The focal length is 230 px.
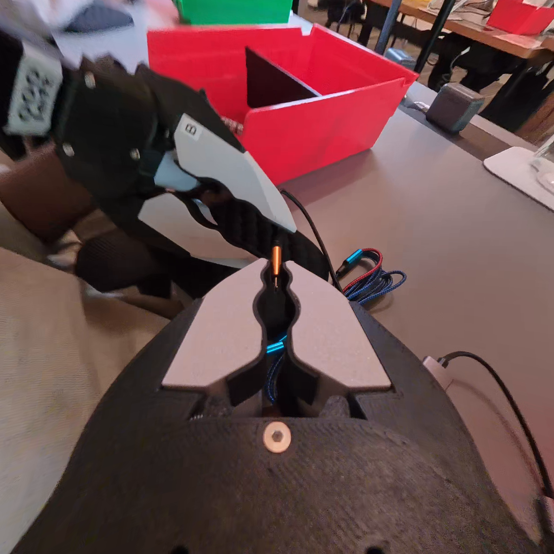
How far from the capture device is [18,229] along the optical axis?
23.1 cm

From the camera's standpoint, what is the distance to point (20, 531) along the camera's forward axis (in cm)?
8.0

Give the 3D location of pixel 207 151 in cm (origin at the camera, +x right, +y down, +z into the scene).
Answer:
(-4.2, -7.5, 13.8)

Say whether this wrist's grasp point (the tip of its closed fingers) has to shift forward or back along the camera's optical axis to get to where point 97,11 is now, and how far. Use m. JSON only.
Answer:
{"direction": "forward", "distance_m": 0.383}

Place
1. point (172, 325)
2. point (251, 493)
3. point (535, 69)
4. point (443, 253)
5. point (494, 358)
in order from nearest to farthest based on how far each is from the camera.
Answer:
point (251, 493) → point (172, 325) → point (494, 358) → point (443, 253) → point (535, 69)

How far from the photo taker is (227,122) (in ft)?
1.101

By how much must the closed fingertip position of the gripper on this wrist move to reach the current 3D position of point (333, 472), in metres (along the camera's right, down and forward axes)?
(0.011, 0.046, -0.100)

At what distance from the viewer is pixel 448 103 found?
45.3 cm

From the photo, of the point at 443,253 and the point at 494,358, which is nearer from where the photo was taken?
the point at 494,358

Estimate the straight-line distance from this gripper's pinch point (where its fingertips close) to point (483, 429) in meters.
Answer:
0.212

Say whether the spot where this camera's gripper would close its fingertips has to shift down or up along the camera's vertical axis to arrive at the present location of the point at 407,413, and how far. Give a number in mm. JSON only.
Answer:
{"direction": "down", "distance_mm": 42}

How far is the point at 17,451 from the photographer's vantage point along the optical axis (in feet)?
0.292

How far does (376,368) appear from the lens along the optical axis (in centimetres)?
6.9

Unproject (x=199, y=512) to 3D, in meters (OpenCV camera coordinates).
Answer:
(-0.013, 0.041, 0.040)

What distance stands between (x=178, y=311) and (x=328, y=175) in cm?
27.9

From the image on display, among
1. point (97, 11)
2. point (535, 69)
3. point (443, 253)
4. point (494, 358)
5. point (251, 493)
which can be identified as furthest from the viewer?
point (535, 69)

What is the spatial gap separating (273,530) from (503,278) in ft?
1.181

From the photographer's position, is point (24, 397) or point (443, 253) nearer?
point (24, 397)

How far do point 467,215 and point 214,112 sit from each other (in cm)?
36.6

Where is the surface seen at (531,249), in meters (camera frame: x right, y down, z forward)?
(0.340, -0.037, 0.310)

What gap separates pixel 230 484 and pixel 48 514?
0.109 ft

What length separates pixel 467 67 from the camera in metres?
1.324

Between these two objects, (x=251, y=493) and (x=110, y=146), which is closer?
(x=251, y=493)

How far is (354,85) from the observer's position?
1.240 feet

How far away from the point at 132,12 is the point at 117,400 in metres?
0.984

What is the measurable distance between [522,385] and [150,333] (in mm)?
324

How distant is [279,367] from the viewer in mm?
174
